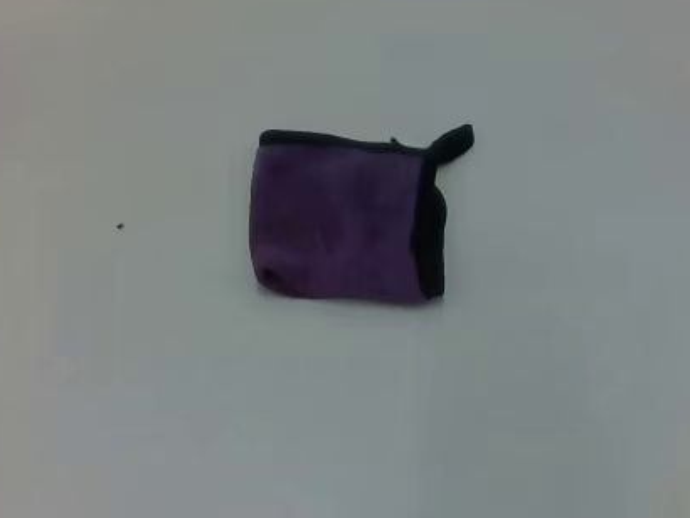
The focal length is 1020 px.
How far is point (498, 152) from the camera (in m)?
0.64
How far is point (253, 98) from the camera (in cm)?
65.4
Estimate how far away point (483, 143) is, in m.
0.64
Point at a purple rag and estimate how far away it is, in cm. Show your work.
Position in the image: (349, 216)
Edge pixels: (251, 202), (444, 215)
Size in the image = √((444 − 251)² + (215 − 202)²) = 193 px
Real size ≈ 11.2 cm
Depth = focal length × real size / size in the image = 1020 × 11.2 / 193 = 59.2 cm
